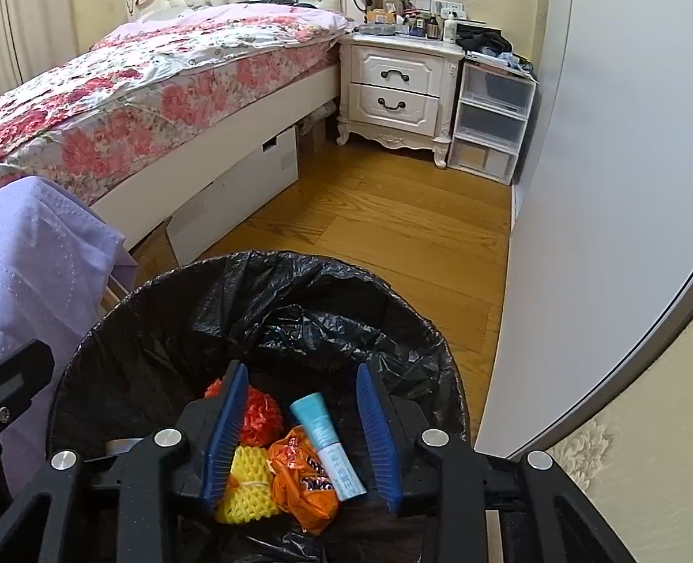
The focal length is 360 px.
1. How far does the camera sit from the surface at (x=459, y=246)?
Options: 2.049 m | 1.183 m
1.183 m
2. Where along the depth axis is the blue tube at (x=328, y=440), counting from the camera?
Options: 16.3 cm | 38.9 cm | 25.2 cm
25.2 cm
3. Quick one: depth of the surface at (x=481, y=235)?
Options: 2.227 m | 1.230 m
1.230 m
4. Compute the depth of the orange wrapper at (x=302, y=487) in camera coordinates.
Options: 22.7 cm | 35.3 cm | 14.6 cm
22.7 cm
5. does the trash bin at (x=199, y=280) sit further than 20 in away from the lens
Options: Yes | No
No
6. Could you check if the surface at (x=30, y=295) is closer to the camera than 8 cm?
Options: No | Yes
No
